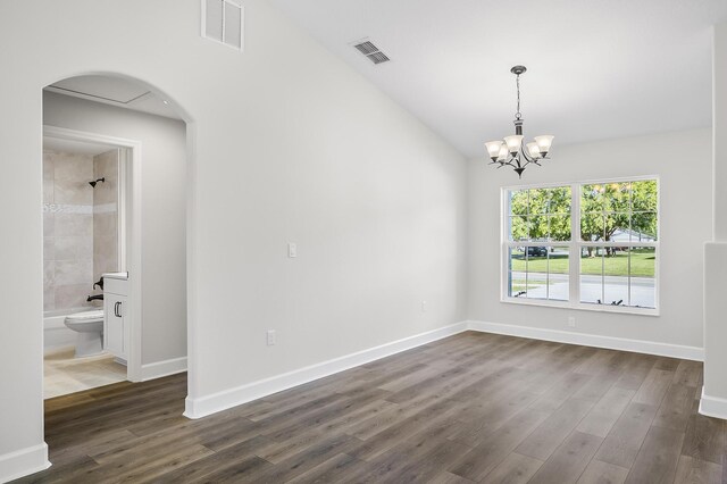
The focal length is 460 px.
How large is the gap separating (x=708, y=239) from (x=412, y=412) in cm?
383

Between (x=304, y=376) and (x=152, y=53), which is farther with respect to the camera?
(x=304, y=376)

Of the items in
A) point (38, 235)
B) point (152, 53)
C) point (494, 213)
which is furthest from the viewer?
point (494, 213)

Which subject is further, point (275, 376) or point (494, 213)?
point (494, 213)

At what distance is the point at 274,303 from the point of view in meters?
3.89

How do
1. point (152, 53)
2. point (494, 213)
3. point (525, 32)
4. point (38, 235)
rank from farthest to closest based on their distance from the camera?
point (494, 213) → point (525, 32) → point (152, 53) → point (38, 235)

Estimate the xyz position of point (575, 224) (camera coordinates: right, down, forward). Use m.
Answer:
(2.69, -0.22, 5.78)

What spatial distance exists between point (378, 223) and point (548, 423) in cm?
259

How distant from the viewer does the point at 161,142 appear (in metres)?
4.48

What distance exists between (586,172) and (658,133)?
0.83m

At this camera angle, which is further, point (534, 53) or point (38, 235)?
point (534, 53)

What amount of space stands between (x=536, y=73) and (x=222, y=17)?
9.40 ft

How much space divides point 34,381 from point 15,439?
303 millimetres

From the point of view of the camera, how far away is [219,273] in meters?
3.48

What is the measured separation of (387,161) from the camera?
5160 millimetres

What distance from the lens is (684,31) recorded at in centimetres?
354

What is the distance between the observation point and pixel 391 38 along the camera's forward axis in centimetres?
414

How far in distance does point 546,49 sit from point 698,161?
236 cm

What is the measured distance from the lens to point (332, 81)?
14.6 ft

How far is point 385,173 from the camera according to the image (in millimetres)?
5125

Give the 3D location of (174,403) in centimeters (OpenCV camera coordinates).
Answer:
(-149, 127, 359)

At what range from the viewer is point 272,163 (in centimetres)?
386

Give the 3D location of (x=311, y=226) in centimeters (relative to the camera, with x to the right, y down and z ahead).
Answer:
(-48, -14, 423)
